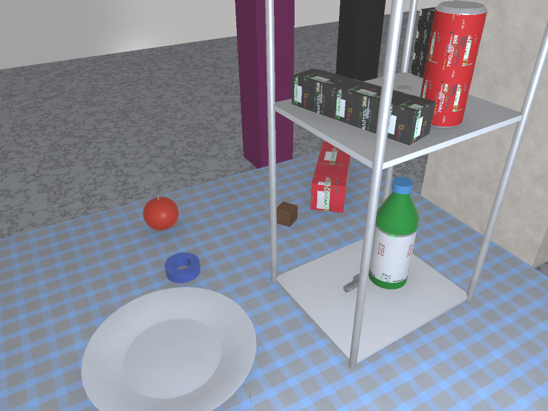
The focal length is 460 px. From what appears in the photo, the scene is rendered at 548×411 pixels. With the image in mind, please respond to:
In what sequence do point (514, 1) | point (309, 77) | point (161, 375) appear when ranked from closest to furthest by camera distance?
1. point (309, 77)
2. point (161, 375)
3. point (514, 1)

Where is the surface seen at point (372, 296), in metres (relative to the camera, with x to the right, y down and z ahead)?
(0.162, 0.149, 0.758)

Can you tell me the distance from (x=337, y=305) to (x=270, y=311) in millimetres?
108

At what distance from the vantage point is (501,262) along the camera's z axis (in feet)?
2.74

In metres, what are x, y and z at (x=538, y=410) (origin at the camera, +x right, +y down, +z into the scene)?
(0.341, 0.264, 0.593)

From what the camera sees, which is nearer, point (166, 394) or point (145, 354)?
point (166, 394)

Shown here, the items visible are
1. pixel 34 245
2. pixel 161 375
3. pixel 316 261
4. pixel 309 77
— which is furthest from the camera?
pixel 34 245

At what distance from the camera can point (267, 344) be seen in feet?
2.26

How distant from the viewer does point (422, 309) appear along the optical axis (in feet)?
2.40

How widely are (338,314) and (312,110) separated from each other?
1.066 ft

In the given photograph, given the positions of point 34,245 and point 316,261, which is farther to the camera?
point 34,245

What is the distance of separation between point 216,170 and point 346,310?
6.394 ft

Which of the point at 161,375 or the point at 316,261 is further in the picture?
the point at 316,261

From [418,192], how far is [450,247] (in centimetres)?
156.4

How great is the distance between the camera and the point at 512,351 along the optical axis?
2.203 feet

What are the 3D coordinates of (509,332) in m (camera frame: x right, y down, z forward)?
(0.358, 0.193, 0.700)

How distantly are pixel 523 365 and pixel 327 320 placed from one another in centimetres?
28.2

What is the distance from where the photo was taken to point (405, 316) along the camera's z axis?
0.72 metres

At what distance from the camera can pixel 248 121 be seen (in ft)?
8.28

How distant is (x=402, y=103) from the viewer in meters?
0.51

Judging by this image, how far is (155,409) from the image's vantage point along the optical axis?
0.59 m

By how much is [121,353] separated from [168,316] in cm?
9.0

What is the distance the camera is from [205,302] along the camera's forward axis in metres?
0.74
